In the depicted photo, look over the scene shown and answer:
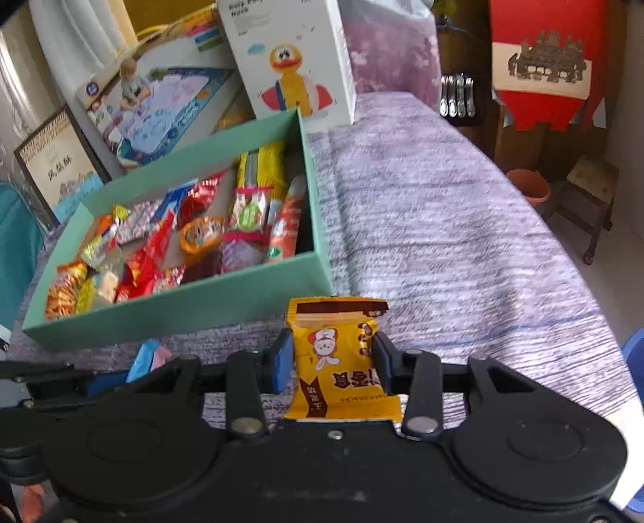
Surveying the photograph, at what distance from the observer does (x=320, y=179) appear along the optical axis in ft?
1.033

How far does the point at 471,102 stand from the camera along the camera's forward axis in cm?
64.5

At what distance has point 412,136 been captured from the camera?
0.345 metres

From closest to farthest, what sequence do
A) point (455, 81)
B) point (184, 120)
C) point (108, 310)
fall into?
point (108, 310)
point (184, 120)
point (455, 81)

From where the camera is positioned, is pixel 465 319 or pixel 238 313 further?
pixel 238 313

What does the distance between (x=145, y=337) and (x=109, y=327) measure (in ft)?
0.121

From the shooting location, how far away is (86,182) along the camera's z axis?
44.8 cm

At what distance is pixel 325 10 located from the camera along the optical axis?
0.259 m

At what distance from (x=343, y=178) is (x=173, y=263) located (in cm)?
19.5

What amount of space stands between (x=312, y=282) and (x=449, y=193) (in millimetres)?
169

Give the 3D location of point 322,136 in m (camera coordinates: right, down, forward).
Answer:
(-0.015, -0.172, 0.378)

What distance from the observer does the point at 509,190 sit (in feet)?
0.868

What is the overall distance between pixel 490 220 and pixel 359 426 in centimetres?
23.7

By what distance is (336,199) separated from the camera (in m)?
0.287

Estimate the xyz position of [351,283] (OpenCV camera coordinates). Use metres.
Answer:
(0.013, 0.014, 0.222)

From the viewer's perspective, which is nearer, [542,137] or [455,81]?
[455,81]

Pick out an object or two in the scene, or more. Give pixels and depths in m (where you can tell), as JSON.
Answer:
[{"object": "yellow snack packet", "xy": [333, 354], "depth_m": 0.131}, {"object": "small wooden stool", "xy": [587, 193]}, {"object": "red paper cutout", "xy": [547, 64], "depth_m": 0.479}]

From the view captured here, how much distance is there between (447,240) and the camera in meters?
0.236
